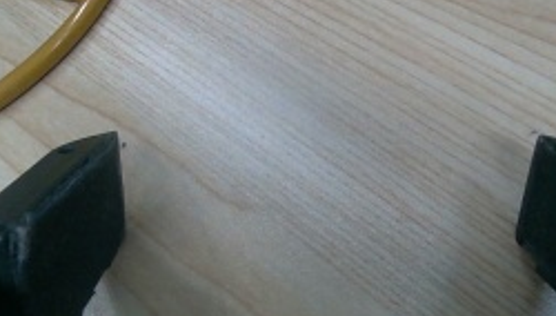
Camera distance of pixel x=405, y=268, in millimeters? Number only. 124
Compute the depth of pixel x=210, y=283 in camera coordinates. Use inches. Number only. 4.9
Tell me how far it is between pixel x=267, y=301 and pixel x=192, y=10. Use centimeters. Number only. 9.8
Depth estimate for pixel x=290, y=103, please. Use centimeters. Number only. 14.5
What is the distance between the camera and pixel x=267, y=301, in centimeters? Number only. 12.2
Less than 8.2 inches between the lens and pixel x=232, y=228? yep
